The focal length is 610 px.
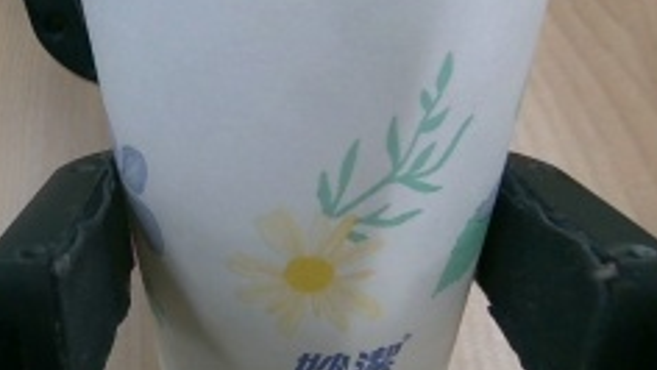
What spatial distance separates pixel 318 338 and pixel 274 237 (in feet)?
0.06

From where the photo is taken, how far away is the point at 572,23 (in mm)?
221

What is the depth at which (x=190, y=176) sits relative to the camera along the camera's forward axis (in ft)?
0.23

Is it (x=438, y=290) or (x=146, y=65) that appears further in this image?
(x=438, y=290)

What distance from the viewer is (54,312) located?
0.06m

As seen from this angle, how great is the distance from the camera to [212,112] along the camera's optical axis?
0.06m

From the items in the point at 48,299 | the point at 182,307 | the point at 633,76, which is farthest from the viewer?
the point at 633,76

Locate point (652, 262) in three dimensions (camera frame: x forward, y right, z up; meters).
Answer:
(0.070, 0.034, -0.008)

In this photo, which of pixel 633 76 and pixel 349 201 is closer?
pixel 349 201

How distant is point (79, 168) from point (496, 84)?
0.189 ft

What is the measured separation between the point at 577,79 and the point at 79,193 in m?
0.18

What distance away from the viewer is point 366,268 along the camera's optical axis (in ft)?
0.25

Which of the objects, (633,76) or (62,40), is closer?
(62,40)

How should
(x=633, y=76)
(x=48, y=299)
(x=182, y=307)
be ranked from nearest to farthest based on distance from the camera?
(x=48, y=299)
(x=182, y=307)
(x=633, y=76)

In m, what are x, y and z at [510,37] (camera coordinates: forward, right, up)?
(0.067, 0.019, 0.016)

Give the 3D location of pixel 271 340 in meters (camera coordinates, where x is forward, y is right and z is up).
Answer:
(0.080, -0.008, -0.020)

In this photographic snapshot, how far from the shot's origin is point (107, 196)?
8.0 cm

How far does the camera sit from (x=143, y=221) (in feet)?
0.26

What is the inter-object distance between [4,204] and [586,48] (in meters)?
0.20

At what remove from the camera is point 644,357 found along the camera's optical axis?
0.242 ft

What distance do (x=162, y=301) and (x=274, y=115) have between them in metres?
0.04

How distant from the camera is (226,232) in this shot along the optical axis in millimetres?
72
